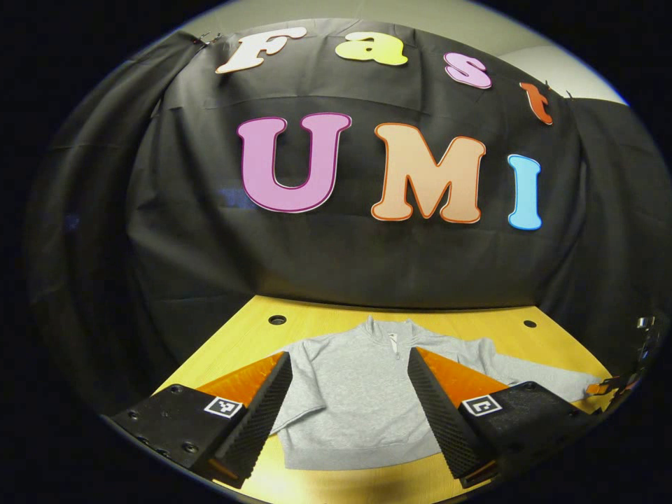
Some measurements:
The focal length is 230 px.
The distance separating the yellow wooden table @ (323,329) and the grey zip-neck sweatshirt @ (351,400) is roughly twenty-six centimetres.
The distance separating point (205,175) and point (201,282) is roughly thirty-seven centimetres.
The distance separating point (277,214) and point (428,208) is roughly forty centimetres.
